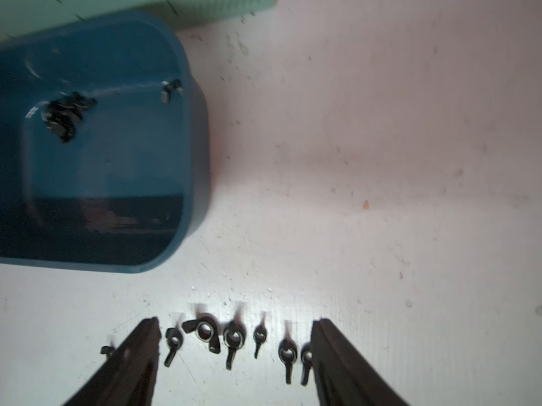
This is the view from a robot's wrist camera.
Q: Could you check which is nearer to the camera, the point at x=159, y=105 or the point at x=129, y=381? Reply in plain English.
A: I'd say the point at x=129, y=381.
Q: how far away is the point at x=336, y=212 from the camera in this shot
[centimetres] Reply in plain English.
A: 19.4 centimeters.
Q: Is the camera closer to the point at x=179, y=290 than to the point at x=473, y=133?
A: no
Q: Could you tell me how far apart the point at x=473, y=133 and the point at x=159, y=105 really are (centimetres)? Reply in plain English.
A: It's about 25.2 centimeters.
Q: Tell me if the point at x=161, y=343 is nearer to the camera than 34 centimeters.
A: yes
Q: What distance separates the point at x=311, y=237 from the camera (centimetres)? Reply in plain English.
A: Its depth is about 19.7 centimeters.
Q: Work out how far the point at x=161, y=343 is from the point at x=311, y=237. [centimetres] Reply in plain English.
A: About 17.9 centimeters.
